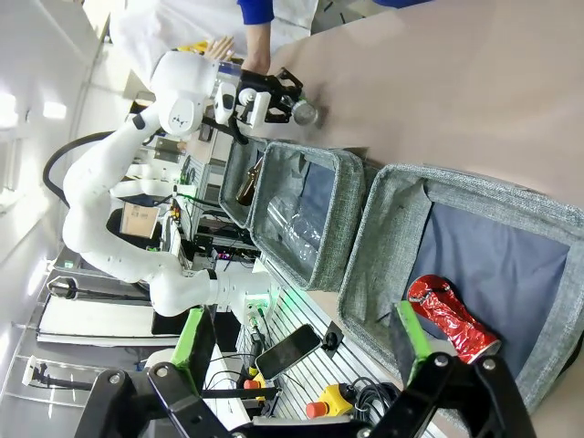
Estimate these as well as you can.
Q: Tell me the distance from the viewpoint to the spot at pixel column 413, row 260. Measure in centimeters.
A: Approx. 43.3 centimeters
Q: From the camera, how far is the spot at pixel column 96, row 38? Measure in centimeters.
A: Approx. 403.9 centimeters
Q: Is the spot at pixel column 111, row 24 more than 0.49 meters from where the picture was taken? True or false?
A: True
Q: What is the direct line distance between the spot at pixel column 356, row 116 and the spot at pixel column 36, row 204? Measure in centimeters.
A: Approx. 446.2 centimeters
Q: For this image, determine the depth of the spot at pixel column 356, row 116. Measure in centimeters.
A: Approx. 60.6 centimeters
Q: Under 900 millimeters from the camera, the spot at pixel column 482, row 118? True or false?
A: True
